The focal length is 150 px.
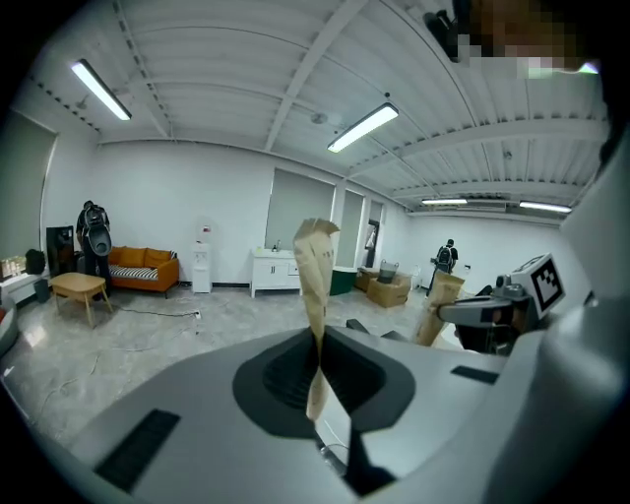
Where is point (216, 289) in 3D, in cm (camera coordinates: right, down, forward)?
(-182.8, 67.5, 240.3)

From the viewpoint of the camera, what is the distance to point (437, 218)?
12.616ft

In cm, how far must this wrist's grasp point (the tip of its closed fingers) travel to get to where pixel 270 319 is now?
207.5

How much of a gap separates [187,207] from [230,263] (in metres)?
1.313

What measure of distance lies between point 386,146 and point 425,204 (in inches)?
126.38

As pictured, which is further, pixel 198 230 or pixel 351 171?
pixel 351 171

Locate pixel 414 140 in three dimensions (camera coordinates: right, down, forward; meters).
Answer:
(1.509, -1.717, 1.665)

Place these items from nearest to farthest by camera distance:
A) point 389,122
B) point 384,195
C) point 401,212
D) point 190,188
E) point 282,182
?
point 389,122 < point 190,188 < point 282,182 < point 384,195 < point 401,212

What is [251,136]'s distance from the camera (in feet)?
7.036

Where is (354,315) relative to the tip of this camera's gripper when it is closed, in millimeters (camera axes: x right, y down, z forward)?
(655, 985, 2215)

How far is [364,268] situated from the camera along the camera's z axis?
3.677 metres

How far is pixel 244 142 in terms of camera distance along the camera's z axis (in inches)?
85.05

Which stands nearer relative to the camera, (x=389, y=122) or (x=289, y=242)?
(x=389, y=122)

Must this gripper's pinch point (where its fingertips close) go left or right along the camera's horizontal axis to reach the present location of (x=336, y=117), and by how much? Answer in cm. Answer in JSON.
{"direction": "right", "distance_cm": 23.4}

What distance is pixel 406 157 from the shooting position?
6.313 feet

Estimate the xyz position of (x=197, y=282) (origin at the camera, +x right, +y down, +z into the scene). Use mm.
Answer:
(-1986, 483, 2096)

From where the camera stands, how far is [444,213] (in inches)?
135.32

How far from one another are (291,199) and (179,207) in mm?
2194

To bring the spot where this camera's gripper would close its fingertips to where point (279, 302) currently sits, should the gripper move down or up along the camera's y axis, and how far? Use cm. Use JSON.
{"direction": "down", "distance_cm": 78.7}

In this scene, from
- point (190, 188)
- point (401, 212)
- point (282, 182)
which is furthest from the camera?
point (401, 212)

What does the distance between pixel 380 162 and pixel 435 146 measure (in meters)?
1.061

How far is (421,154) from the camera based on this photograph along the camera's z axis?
1.715 meters

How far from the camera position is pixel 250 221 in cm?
268.2

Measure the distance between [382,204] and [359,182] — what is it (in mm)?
1346

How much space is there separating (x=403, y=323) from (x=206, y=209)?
155.98 inches

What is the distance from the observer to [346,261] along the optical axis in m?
3.982

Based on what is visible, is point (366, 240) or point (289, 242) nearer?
point (289, 242)
